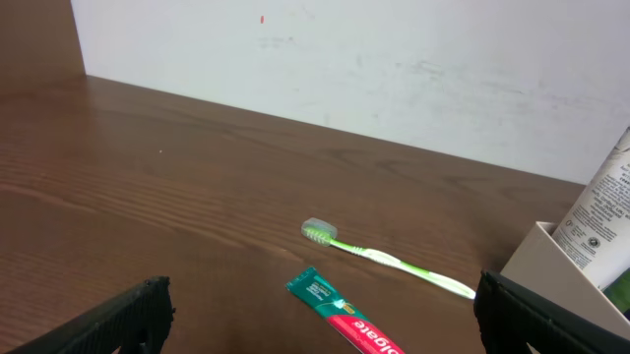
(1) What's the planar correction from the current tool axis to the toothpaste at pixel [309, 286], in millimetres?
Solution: left: 6 mm, down: 145 mm
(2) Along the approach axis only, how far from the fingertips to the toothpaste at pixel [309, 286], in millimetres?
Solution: approx. 147 mm
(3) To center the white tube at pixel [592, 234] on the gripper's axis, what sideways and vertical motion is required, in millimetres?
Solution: right: 212 mm, down: 74 mm
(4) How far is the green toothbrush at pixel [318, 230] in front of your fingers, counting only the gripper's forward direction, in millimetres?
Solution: approx. 222 mm
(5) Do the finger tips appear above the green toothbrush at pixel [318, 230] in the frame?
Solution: no
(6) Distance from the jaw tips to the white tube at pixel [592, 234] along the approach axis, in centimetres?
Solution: approx. 12.9 cm
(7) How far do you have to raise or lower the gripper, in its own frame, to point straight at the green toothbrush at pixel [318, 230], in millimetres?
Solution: down: 137 mm
